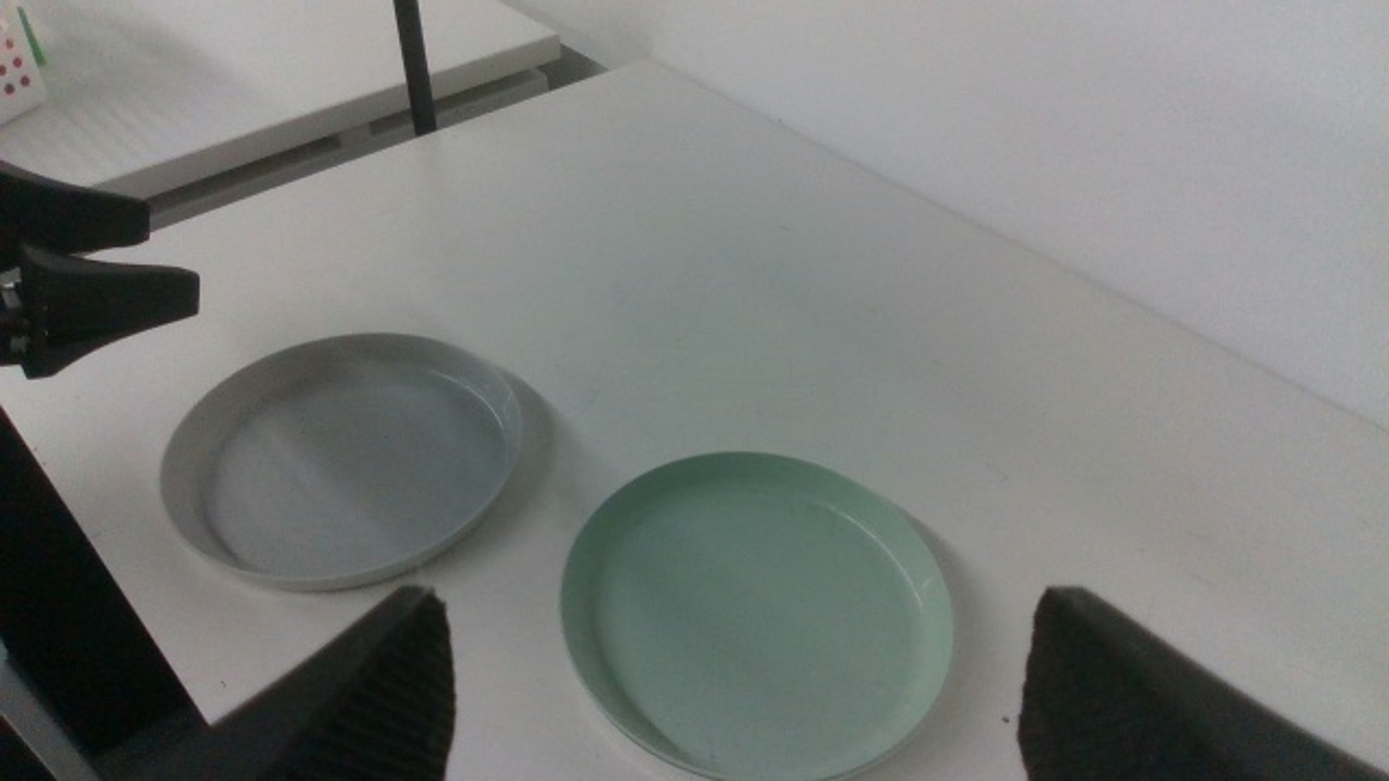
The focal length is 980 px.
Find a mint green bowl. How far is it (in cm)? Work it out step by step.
Location: (760, 621)
Opposite edges: (563, 617), (951, 617)
Size in pixels = 951 - 563 = 388 px
Actual size ~ 17.9 cm
Depth = focal length * actual size / size in pixels = 980 * 17.9 / 388 = 45.2 cm
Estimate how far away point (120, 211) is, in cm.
46.9
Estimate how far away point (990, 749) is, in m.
0.419
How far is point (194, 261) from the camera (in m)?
0.673
